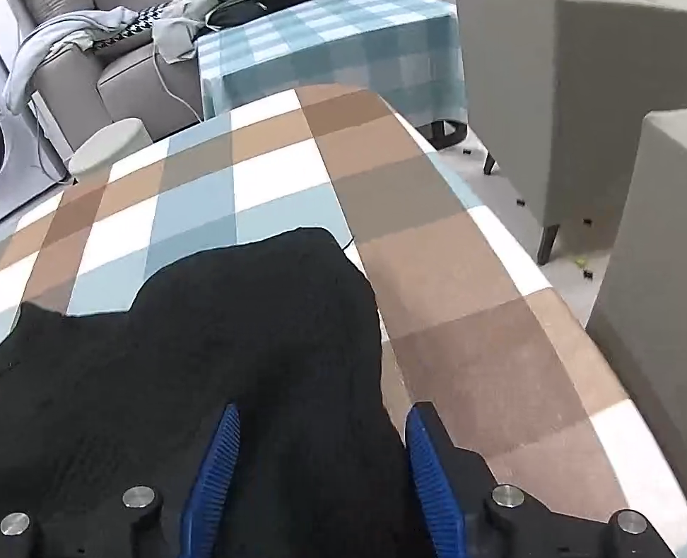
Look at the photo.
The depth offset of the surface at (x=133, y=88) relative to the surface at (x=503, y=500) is 123.1 centimetres.
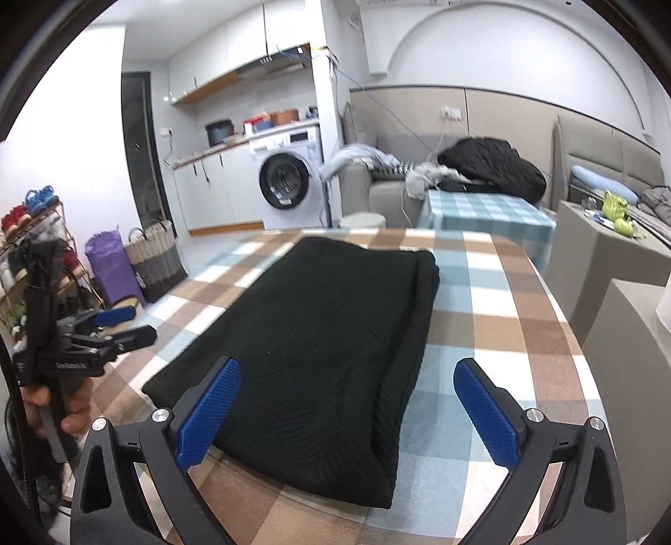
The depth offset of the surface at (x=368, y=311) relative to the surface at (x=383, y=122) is -179.0 centimetres.
